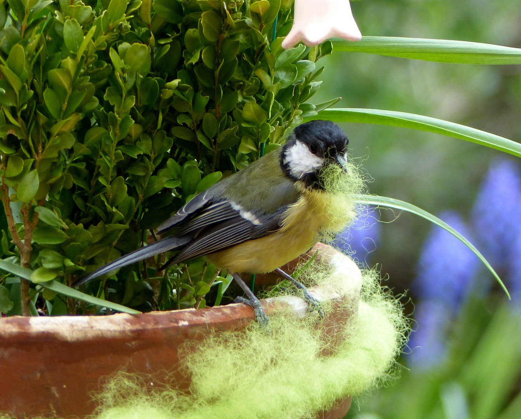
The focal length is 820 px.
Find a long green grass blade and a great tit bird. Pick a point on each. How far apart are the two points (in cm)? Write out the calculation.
Long green grass blade: pixel (426, 217), depth ~ 35.3 cm
Great tit bird: pixel (254, 212), depth ~ 34.8 cm
Offset in the image plane ~ 7.5 cm
Depth offset = 35.3 - 34.8 = 0.5 cm
Distance = sqrt(offset in the image plane**2 + depth offset**2) = sqrt(7.5**2 + 0.5**2) = 7.5 cm
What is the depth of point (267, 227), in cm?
34.3
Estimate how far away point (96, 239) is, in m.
0.311
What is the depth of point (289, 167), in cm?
35.6
